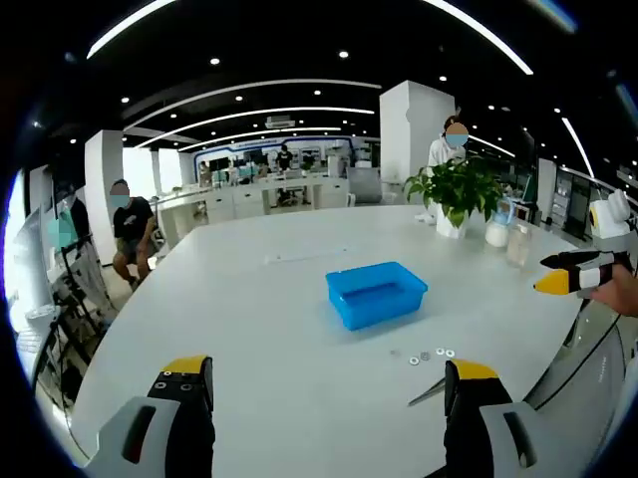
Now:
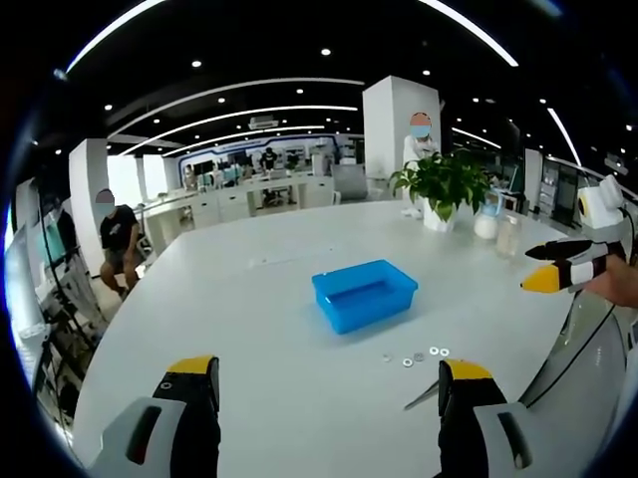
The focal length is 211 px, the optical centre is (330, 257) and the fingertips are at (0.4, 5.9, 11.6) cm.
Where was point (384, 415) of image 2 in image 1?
[388, 411]
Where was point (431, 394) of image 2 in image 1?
[435, 392]
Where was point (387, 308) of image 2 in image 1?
[397, 308]
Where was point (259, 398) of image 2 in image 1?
[264, 390]
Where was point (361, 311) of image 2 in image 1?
[372, 309]
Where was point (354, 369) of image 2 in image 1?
[362, 365]
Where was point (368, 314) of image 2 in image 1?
[378, 312]
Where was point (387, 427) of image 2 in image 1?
[390, 422]
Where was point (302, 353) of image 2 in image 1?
[312, 347]
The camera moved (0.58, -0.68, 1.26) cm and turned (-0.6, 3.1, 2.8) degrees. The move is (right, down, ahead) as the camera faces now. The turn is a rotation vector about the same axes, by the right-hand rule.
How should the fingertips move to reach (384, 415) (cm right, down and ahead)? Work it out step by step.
In image 1: (388, 411)
Lens distortion: too large to triangulate
Estimated depth ~ 20.0 cm
Right of the camera ~ 6.6 cm
Down from the camera ~ 19.6 cm
Offset = (right, down, depth) - fingertips = (6.6, 19.6, 20.0) - (0.4, 5.9, 11.6) = (6.2, 13.7, 8.4) cm
Is that point where the fingertips would close? no
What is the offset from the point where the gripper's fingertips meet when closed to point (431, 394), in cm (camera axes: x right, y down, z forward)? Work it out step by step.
In image 1: (435, 392)
Lens distortion: too large to triangulate
Estimated depth ~ 21.5 cm
Right of the camera ~ 13.5 cm
Down from the camera ~ 18.5 cm
Offset = (right, down, depth) - fingertips = (13.5, 18.5, 21.5) - (0.4, 5.9, 11.6) = (13.1, 12.6, 9.9) cm
Is that point where the fingertips would close? no
